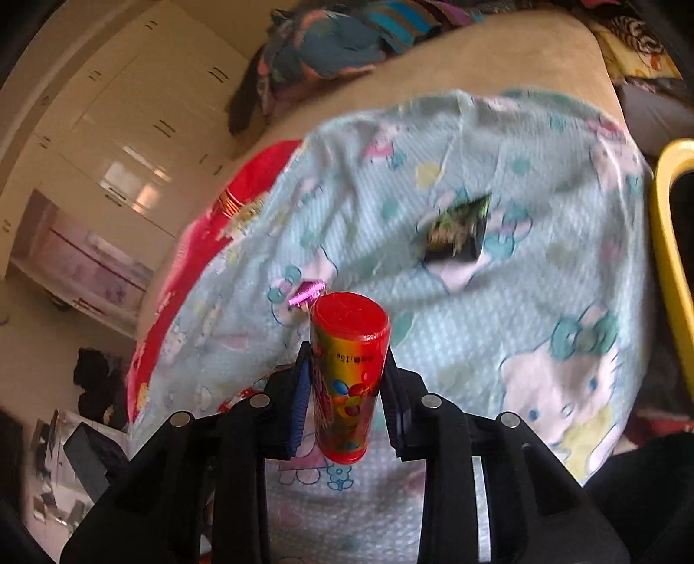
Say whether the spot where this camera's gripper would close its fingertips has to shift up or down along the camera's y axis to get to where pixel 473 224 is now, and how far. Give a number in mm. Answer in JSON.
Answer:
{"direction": "up", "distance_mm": 80}

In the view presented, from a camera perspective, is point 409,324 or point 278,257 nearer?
point 409,324

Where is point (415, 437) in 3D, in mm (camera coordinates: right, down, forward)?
(20, 44, 67)

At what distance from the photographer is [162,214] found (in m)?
2.071

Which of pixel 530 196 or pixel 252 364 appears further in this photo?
pixel 252 364

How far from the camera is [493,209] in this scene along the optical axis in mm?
191

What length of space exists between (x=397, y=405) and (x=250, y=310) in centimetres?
27.0

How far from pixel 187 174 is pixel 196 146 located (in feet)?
0.958

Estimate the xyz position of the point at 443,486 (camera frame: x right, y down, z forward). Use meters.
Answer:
(0.022, 0.045, 0.044)

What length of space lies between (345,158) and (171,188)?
2.501m

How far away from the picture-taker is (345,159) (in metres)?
0.359

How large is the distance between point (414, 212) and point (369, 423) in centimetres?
20.5

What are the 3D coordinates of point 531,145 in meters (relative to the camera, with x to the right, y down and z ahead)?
(0.178, -0.133, 0.182)

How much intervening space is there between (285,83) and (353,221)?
119.6 centimetres

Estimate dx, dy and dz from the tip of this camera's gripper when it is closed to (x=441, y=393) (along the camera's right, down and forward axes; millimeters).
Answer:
(62, 35, 27)

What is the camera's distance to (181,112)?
1829mm

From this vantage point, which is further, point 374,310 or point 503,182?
point 503,182

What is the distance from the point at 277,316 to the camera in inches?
11.83

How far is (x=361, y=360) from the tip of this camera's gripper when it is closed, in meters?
0.043

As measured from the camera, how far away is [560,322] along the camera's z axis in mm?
124

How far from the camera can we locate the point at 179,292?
599mm

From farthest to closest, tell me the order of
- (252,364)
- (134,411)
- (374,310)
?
1. (134,411)
2. (252,364)
3. (374,310)

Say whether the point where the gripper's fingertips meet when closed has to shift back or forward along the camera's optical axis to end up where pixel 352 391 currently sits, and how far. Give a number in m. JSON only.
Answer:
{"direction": "back", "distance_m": 0.036}

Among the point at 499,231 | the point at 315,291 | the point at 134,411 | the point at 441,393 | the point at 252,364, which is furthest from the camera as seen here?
the point at 134,411

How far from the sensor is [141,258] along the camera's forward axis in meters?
2.033

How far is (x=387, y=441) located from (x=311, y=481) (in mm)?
74

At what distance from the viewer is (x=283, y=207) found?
0.428 m
